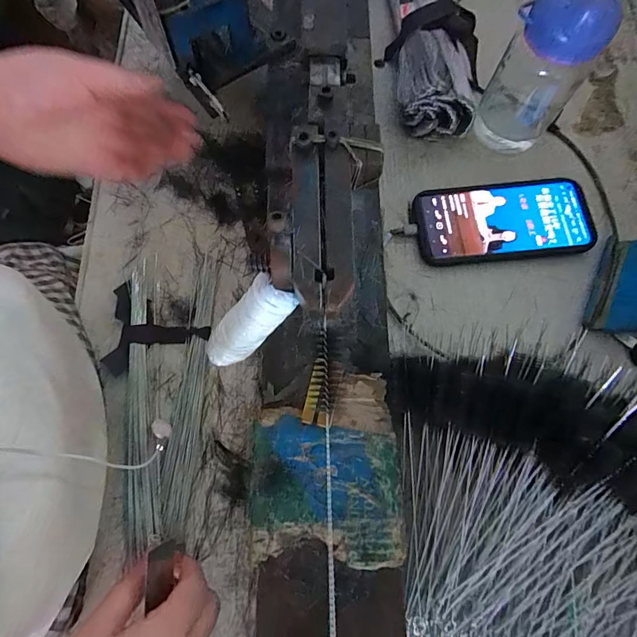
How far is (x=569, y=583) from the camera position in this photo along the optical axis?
0.844 ft

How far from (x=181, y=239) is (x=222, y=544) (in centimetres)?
27.6

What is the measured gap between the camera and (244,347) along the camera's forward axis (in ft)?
0.846

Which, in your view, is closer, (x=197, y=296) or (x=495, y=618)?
(x=495, y=618)

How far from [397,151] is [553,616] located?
1.350ft

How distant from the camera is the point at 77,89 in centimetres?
26.1

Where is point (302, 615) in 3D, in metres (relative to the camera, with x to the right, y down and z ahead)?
(-0.011, 0.199, 0.257)

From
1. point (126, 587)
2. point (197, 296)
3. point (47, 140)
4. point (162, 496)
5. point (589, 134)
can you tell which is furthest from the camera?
point (589, 134)

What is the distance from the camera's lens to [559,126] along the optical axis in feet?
1.327

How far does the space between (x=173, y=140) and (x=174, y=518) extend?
0.313 m

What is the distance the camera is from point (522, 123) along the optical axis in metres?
0.385

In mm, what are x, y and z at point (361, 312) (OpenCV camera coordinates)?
(35, -5, 314)

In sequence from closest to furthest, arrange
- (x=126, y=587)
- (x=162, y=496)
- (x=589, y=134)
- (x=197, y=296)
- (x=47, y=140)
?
(x=126, y=587) < (x=47, y=140) < (x=162, y=496) < (x=197, y=296) < (x=589, y=134)

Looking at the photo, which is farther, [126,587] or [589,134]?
[589,134]

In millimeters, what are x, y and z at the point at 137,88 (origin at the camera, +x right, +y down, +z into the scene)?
(-133, -169, 281)

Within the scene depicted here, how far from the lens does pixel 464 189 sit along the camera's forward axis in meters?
0.380

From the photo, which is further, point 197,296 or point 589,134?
point 589,134

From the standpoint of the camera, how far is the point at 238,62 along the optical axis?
362mm

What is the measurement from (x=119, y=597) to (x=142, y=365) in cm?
17.1

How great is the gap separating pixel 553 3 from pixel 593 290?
9.15 inches

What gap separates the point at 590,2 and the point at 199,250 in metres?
0.361

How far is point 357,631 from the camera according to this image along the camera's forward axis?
0.829 feet

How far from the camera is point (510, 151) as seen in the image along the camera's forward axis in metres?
0.393
